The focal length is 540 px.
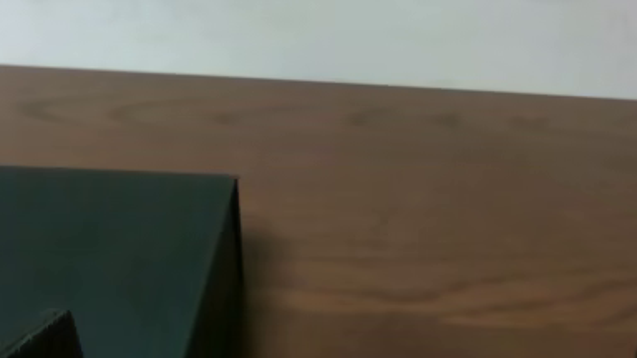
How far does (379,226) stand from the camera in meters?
0.393

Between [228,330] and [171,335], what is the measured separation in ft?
0.287

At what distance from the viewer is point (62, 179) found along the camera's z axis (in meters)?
0.284

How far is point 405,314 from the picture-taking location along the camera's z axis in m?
0.325

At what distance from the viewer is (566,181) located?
453mm

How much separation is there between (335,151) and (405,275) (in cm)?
16.1

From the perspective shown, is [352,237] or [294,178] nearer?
[352,237]

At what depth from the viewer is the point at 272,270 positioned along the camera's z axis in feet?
1.155

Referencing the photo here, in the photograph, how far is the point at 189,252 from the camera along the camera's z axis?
0.241 meters

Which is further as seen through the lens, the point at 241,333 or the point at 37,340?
the point at 241,333

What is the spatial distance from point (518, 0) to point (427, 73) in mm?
120

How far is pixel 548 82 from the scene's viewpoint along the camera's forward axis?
0.591m

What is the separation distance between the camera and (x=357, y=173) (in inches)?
17.83

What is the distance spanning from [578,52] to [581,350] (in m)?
0.379

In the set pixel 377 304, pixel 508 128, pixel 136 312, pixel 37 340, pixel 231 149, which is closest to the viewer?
pixel 37 340

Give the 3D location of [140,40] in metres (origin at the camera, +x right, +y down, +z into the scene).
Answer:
(-0.198, -0.154, 0.596)

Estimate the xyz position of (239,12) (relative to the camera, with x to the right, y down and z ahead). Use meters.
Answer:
(-0.084, -0.179, 0.571)

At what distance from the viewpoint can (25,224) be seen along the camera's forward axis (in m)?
0.254

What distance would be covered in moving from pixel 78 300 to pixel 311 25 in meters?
0.425

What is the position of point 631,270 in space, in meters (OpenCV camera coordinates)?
(0.212, 0.062, 0.361)

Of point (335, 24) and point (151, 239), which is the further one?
point (335, 24)

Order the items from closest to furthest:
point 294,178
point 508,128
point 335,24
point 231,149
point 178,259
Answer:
point 178,259 → point 294,178 → point 231,149 → point 508,128 → point 335,24

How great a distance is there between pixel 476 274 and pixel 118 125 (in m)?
0.351
